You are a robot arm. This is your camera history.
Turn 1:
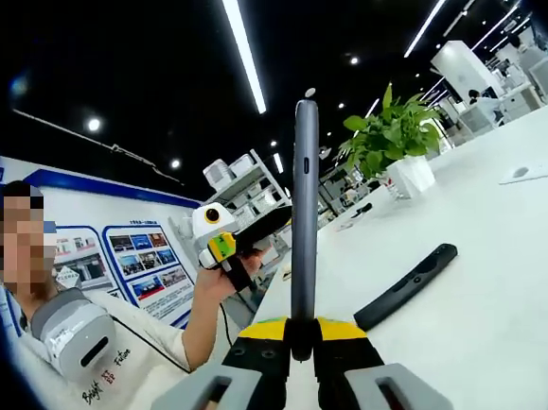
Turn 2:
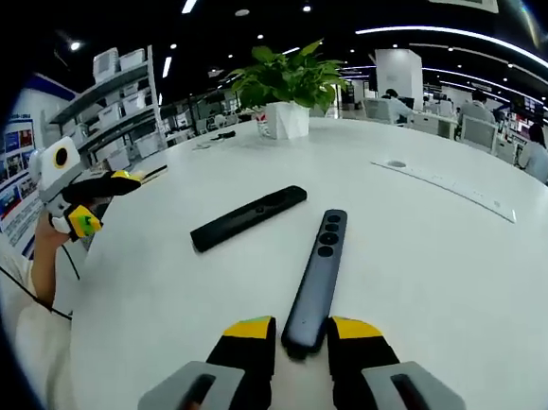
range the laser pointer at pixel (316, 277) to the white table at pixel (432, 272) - 0.10 m
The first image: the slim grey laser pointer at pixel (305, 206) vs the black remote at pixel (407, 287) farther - the black remote
